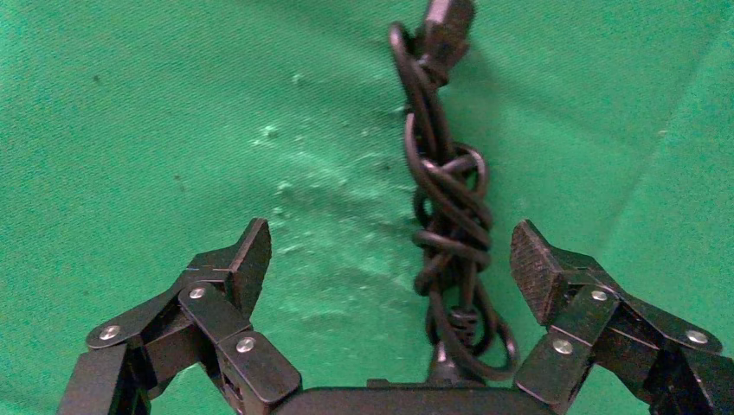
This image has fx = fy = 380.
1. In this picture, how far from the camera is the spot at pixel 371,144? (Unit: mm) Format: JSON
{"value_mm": 197}
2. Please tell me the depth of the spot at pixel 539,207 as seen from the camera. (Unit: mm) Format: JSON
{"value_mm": 207}
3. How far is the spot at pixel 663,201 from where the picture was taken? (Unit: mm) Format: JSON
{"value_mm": 209}
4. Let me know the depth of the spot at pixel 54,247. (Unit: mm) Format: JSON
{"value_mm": 203}
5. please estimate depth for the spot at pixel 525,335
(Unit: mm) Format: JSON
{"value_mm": 225}
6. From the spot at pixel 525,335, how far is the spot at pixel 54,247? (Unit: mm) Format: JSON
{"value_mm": 271}
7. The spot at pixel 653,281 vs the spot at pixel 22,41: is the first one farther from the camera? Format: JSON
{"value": true}
